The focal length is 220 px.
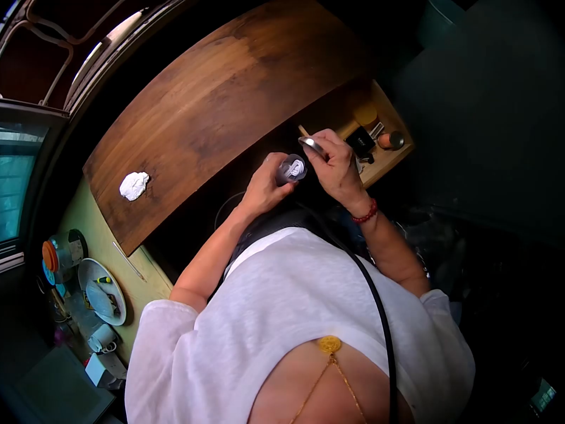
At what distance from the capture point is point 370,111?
0.55m

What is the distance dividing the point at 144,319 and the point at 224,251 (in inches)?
7.26

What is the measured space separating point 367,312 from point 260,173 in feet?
0.94

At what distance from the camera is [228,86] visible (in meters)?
0.44

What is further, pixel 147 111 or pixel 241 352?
pixel 147 111

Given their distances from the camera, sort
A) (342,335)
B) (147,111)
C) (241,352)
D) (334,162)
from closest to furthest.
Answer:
(241,352)
(342,335)
(334,162)
(147,111)

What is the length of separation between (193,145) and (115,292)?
2.245 ft

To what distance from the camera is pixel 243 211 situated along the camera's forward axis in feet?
1.24

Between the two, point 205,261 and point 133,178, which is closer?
point 205,261

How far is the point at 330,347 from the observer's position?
17.0cm

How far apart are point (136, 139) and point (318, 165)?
0.48 m

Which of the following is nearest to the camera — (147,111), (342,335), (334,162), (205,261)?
(342,335)

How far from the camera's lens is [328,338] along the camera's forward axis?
180 mm

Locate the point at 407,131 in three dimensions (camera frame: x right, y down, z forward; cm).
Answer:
(34.5, -22.1, 49.9)

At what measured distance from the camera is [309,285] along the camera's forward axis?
219mm

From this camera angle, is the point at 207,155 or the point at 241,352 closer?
the point at 241,352

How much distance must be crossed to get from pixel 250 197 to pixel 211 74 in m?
0.34

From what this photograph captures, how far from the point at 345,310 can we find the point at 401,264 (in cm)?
18.1

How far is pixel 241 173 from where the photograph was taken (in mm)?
649

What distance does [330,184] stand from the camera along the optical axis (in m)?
0.30

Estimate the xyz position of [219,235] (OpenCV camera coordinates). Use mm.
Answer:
(-111, 43, 374)

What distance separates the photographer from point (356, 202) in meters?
0.30

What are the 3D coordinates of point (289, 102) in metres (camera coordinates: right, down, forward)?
(0.017, -0.244, 0.443)
